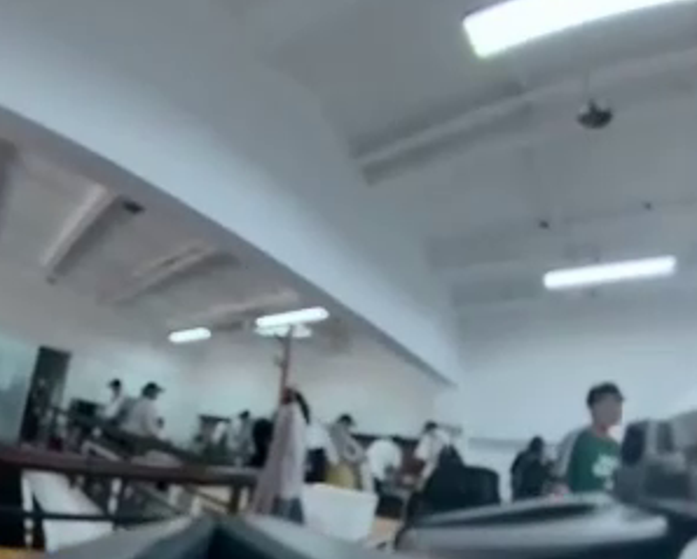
**Question:** Could you tell me how far apart the spot at pixel <244, 380> and the spot at pixel <497, 274> really are?
**Answer:** About 4.31 metres

**Question:** Along the viewing direction, how far away is the spot at pixel <359, 71>?
**Answer:** About 2.56 metres

**Question:** Between the spot at pixel <302, 92> and the spot at pixel <78, 270>, what's closest to the camera?
**Answer:** The spot at pixel <302, 92>

**Question:** If I'm looking through this camera, how far away is the spot at pixel <497, 274>?
**Answer:** About 4.83 metres

**Question:** Quick one: the spot at pixel <279, 487> or the spot at pixel <206, 132>, which is farther out from the camera?
**Answer:** The spot at pixel <206, 132>

**Question:** Can you tell how far the spot at pixel <244, 380> is from the camera?
**Answer:** About 5.94 metres

